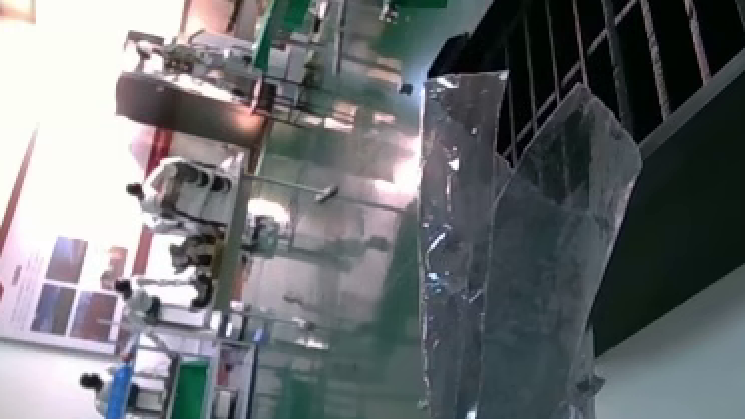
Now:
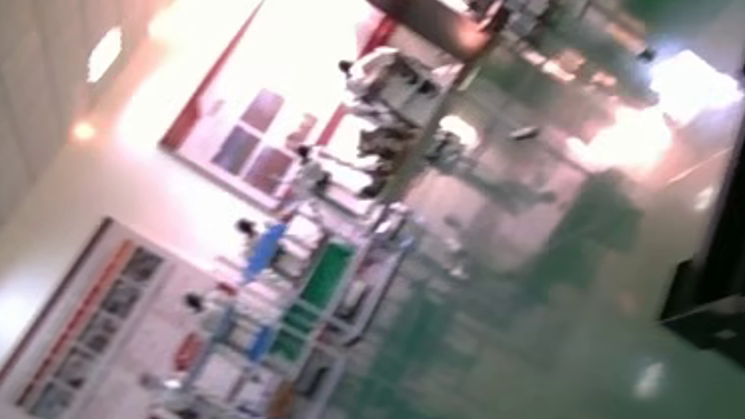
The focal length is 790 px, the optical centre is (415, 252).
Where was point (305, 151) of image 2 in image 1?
[125, 284]
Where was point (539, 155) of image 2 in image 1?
[350, 207]
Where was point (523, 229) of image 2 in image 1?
[362, 280]
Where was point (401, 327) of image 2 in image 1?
[281, 417]
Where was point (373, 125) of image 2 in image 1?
[181, 237]
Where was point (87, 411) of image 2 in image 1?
out of view
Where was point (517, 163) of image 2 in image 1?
[333, 222]
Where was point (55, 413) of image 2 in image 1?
out of view
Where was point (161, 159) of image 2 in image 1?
out of view
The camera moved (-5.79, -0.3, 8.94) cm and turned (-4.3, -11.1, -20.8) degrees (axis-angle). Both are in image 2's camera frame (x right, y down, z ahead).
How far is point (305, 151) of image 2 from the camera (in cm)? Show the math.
In image 1: (125, 284)
Lens distortion: small
Without the rotation = (125, 284) rotated by (4.3, 11.1, 20.8) degrees = (303, 152)
Shift in x = 303 - 305 = -2 px, too small to triangulate
Depth ≈ 735.3 cm
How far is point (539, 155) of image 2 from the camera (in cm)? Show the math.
In image 1: (350, 207)
Lens distortion: small
Without the rotation = (350, 207) rotated by (4.3, 11.1, 20.8) degrees = (532, 155)
Shift in x = 532 - 539 = -7 px, too small to triangulate
Depth ≈ 502.2 cm
